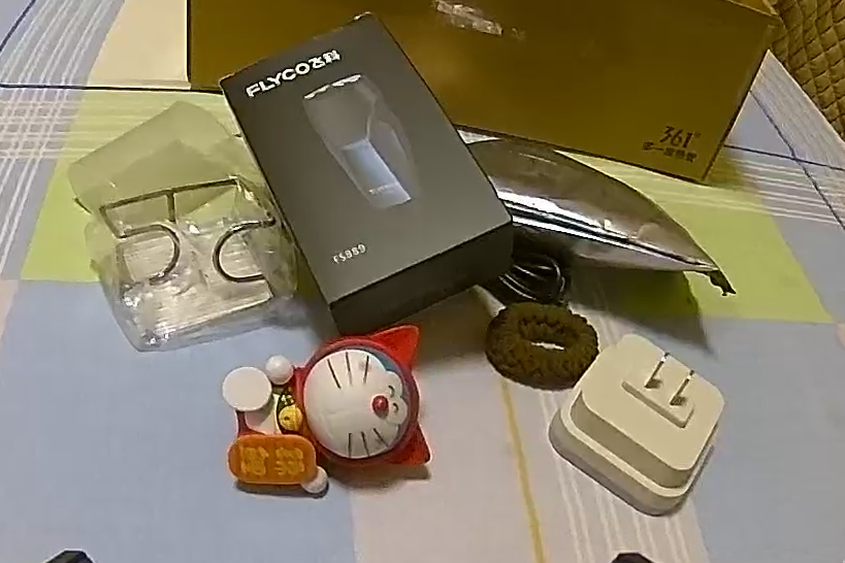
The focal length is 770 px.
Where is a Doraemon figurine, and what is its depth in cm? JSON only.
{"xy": [342, 410], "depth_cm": 26.2}
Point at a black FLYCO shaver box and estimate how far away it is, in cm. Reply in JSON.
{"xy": [393, 214], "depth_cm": 28.9}
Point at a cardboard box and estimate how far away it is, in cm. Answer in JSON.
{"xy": [559, 5], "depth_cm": 37.3}
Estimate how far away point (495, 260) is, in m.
0.30
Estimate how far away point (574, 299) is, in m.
0.37
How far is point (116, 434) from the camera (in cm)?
28.8
